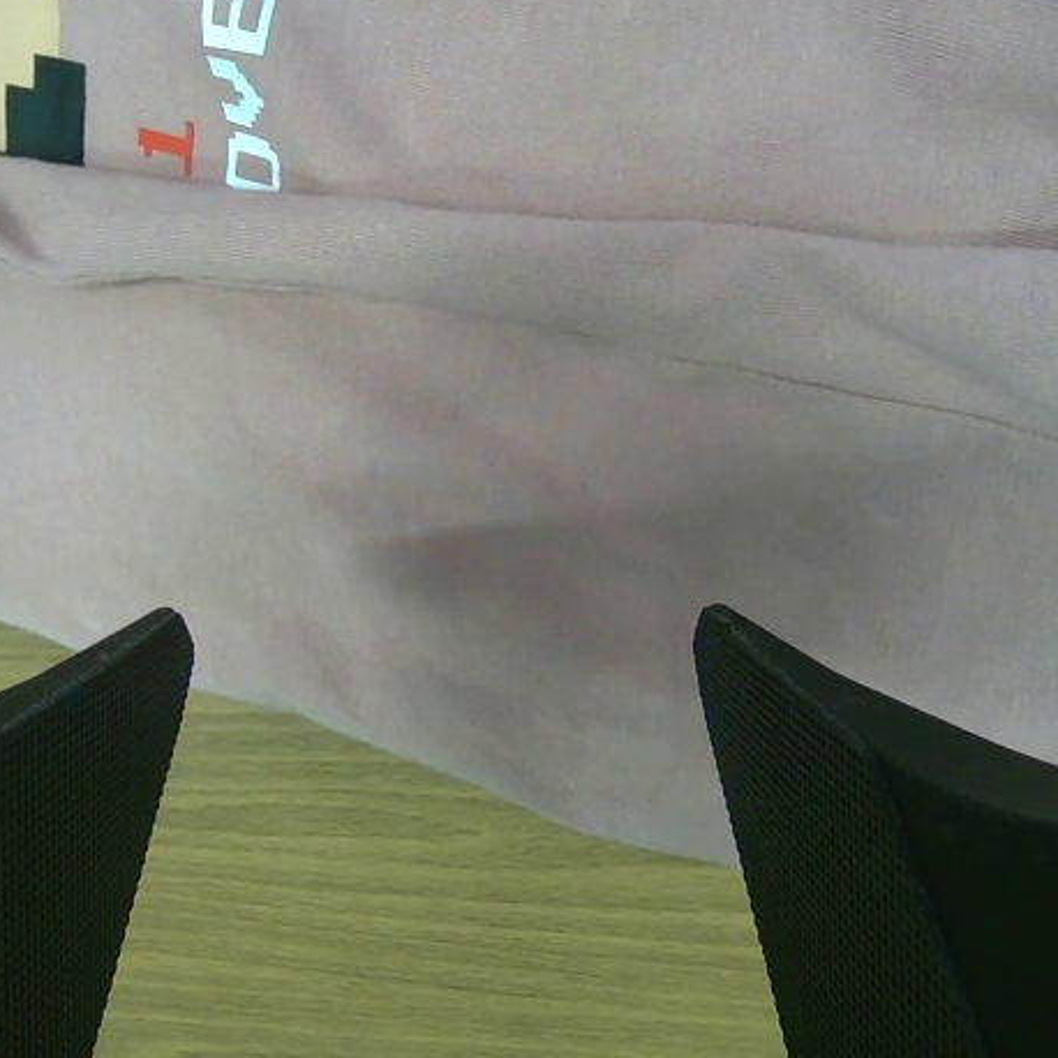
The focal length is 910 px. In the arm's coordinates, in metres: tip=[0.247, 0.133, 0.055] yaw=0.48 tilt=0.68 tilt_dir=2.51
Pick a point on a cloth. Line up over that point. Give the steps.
Cloth: pixel (583, 296)
Spot straight below the gripper: (508, 553)
Gap right in the picture ≈ 0.015 m
Gap up in the picture ≈ 0.052 m
Picture right, in the arm's axes = (cos(yaw), sin(yaw)) = (cos(0.48), sin(0.48)) = (0.887, 0.462)
Picture up, in the arm's axes = (-sin(yaw), cos(yaw)) = (-0.462, 0.887)
Move = gap right × picture right + gap up × picture up = 0.015 × (0.887, 0.462) + 0.052 × (-0.462, 0.887) = (-0.011, 0.053) m
New position = tip + move = (0.247, 0.133) + (-0.011, 0.053) = (0.236, 0.186) m
Distance to move = √((-0.011)² + 0.053²) = 0.054 m
Lined up before moving (within 0.02 m)? 0.054 ≥ 0.02, so no
